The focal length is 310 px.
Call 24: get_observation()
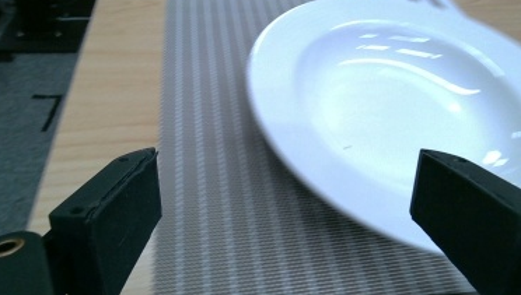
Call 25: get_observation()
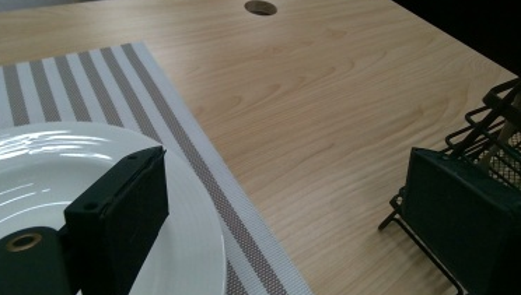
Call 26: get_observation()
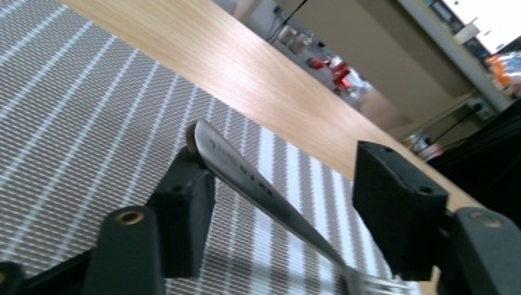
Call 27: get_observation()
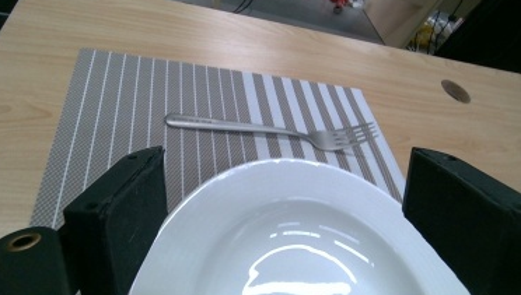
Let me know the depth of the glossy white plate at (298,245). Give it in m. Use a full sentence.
The z-distance from the camera to the glossy white plate at (298,245) is 0.208m.
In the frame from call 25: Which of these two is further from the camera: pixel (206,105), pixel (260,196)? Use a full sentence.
Between pixel (206,105) and pixel (260,196), the object deeper in the scene is pixel (206,105).
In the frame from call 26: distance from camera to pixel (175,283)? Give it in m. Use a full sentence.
The photo places pixel (175,283) at a depth of 0.115m.
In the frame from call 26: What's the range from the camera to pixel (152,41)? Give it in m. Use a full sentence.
From where the picture was taken, pixel (152,41) is about 0.182m away.
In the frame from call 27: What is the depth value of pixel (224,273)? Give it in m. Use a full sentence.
The z-distance from the camera to pixel (224,273) is 0.178m.
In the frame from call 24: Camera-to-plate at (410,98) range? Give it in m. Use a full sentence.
The distance between the camera and the plate at (410,98) comes out to 0.221m.
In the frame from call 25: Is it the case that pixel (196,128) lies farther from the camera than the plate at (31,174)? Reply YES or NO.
YES.
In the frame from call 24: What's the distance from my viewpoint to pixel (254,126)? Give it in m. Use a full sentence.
The camera is separated from pixel (254,126) by 0.206m.
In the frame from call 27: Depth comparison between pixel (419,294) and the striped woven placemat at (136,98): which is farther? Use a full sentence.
Of pixel (419,294) and the striped woven placemat at (136,98), the camera is farther from the striped woven placemat at (136,98).
